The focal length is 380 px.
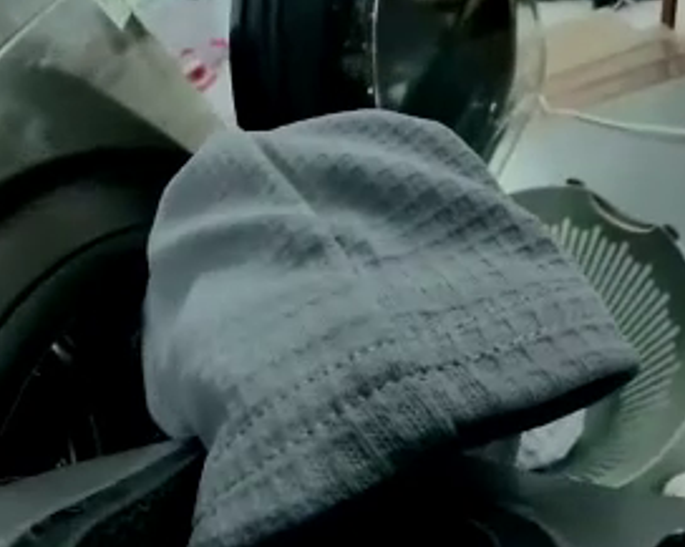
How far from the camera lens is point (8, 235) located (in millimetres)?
92

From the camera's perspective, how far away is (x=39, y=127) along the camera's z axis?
0.11 m

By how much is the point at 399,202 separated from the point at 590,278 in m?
0.55

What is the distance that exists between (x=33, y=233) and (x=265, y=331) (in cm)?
8.9

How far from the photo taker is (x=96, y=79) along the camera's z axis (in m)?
0.15

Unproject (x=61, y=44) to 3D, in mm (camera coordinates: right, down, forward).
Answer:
(-124, -105, 126)

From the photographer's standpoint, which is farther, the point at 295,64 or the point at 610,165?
the point at 610,165

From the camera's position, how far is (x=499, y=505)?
7.3cm

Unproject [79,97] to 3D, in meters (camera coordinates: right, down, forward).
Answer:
(-0.113, -0.078, 0.132)

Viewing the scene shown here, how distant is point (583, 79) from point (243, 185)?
126.9 cm

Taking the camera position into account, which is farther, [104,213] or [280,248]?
[104,213]

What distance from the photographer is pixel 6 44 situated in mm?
94

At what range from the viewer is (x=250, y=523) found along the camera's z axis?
0.07 metres

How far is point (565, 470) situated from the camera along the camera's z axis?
48.5 cm

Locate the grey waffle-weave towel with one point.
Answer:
(358, 318)

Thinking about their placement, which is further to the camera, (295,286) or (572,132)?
(572,132)

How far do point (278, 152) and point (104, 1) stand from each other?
0.603ft

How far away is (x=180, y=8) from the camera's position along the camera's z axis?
107.4 cm
